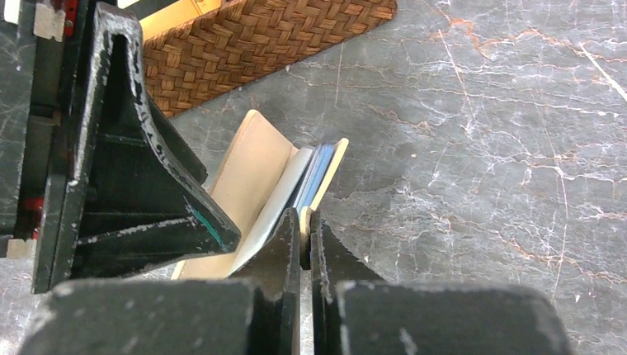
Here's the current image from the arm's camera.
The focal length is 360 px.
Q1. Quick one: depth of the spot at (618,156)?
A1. 8.3 in

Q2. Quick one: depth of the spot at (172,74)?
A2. 9.9 in

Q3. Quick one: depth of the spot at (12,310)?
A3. 11.4 in

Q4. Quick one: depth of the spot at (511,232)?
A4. 8.4 in

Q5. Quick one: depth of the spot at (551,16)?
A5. 9.5 in

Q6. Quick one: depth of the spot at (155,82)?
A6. 9.9 in

